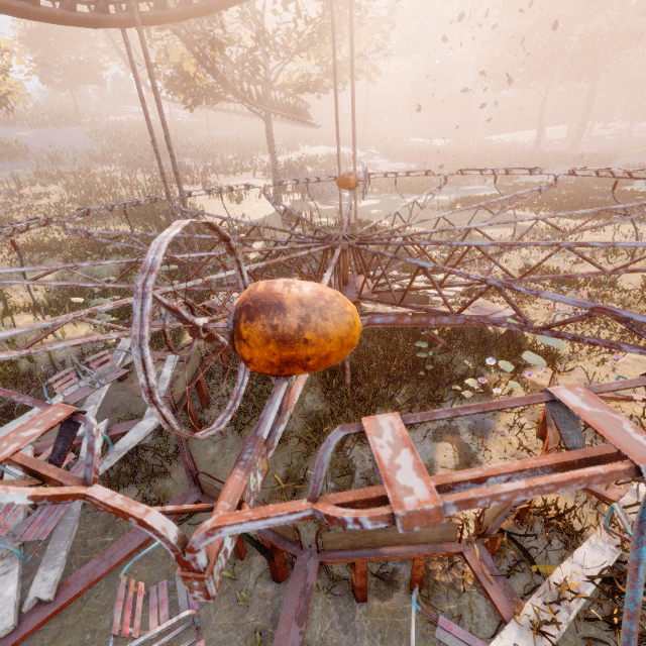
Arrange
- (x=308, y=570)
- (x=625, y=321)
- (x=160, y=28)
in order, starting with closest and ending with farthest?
(x=625, y=321)
(x=308, y=570)
(x=160, y=28)

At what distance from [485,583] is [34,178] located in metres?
40.4

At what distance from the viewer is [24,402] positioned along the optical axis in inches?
38.8

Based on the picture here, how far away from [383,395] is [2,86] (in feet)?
112

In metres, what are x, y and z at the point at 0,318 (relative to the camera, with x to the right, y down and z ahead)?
(-11.64, -0.16, 11.66)

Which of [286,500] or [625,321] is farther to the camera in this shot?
[286,500]

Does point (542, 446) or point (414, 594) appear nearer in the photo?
point (414, 594)

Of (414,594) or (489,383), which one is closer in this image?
(414,594)

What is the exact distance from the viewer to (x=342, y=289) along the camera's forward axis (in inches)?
206

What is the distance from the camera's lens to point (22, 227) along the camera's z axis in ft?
65.9

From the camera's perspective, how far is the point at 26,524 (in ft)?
11.6

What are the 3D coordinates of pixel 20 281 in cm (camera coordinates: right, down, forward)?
(-362, -50, 387)

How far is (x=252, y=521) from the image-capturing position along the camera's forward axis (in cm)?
71

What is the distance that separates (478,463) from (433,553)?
2.20m

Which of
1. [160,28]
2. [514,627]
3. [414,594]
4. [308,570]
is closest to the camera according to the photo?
[414,594]

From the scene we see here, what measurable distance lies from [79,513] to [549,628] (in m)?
5.39

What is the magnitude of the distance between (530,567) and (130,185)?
108ft

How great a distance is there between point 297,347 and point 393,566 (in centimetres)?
454

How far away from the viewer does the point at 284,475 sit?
233 inches

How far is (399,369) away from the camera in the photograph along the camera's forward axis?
24.8 feet

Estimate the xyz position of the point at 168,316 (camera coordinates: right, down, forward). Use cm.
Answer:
(-71, -3, 147)

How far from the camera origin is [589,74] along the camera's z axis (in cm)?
4491

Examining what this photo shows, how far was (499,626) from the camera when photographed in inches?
128
